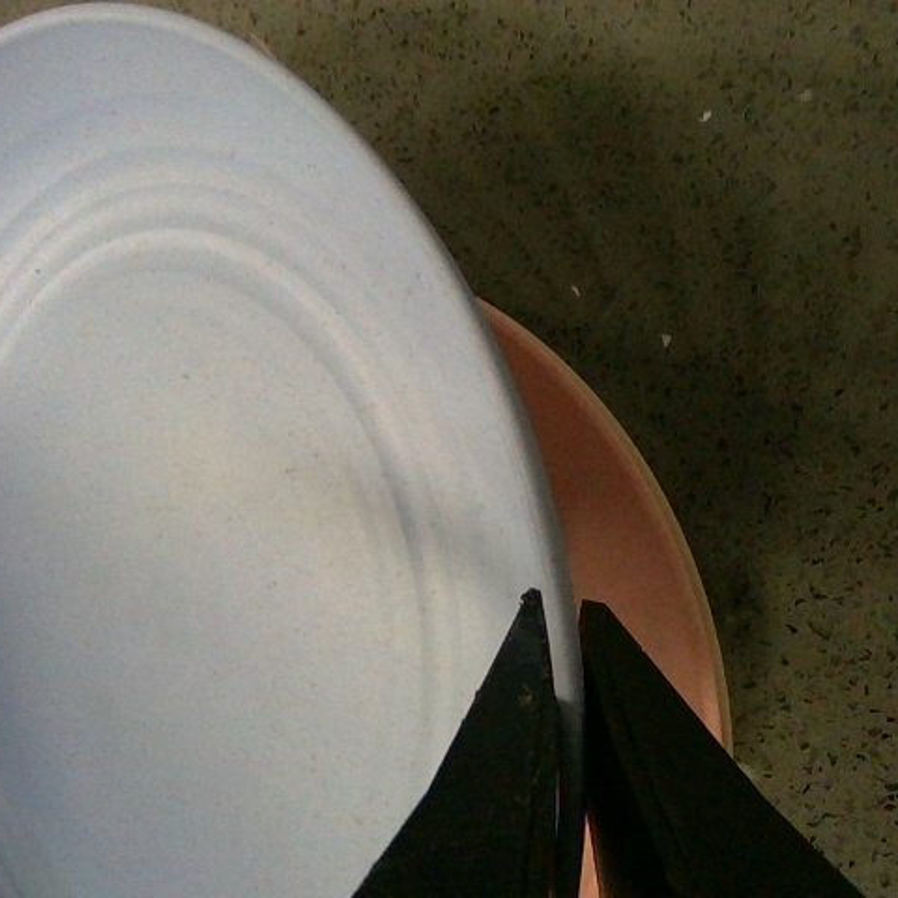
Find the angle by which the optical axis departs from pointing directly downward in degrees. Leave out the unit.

26

